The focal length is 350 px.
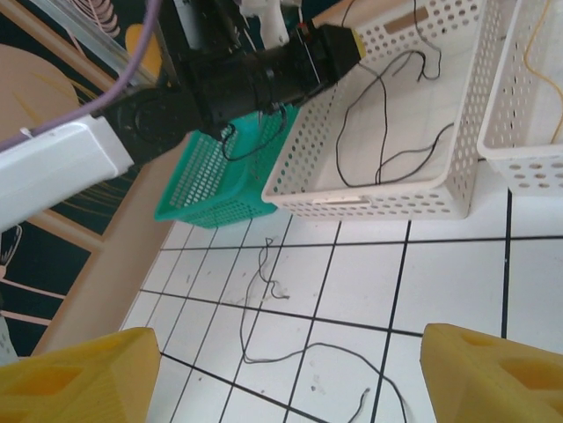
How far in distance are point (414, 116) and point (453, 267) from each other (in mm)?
236

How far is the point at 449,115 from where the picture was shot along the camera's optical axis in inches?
17.37

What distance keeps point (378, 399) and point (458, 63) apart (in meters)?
0.441

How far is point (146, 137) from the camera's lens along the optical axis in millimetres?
303

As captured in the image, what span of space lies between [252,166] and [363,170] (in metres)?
0.161

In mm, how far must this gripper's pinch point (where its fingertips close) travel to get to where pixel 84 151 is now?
274

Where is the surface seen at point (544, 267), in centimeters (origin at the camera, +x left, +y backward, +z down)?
(-22.1, -28.9, 4.4)

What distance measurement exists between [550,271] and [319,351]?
233 millimetres

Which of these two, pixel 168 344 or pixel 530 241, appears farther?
pixel 168 344

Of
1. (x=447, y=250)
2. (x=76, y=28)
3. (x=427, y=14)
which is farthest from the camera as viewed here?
(x=76, y=28)

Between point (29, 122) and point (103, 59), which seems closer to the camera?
point (29, 122)

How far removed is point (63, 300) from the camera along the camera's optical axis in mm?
735

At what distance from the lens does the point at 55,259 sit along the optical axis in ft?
2.408

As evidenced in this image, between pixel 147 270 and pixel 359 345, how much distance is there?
59.1 cm

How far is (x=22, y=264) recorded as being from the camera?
693 millimetres

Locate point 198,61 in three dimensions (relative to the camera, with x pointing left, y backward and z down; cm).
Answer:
(7.5, -31.4, -14.0)

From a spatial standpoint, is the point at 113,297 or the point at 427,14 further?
the point at 113,297

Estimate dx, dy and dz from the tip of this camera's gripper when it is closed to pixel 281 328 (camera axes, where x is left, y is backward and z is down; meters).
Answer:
(0.002, -0.352, 0.110)

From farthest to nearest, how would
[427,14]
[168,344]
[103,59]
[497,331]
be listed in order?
[103,59]
[168,344]
[427,14]
[497,331]

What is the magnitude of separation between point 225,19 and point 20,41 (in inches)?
26.95

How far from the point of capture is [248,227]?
61.7 centimetres

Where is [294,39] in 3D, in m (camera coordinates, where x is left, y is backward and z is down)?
(-0.013, -0.349, -0.178)

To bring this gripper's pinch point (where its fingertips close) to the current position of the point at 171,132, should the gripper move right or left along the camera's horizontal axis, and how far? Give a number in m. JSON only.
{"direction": "left", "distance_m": 0.101}

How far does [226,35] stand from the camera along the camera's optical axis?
0.312 metres

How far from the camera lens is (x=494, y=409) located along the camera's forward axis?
0.205 ft

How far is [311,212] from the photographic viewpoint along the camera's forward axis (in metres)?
0.475

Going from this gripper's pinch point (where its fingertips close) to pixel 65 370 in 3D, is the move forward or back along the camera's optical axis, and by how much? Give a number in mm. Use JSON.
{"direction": "back", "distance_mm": 23}
